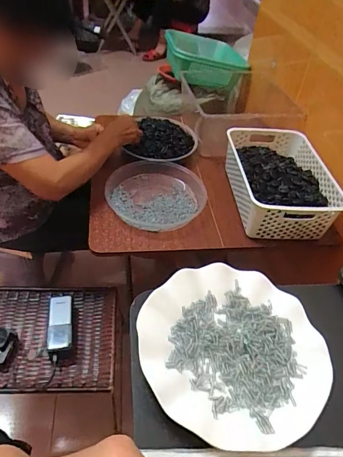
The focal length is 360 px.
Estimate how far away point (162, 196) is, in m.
0.826
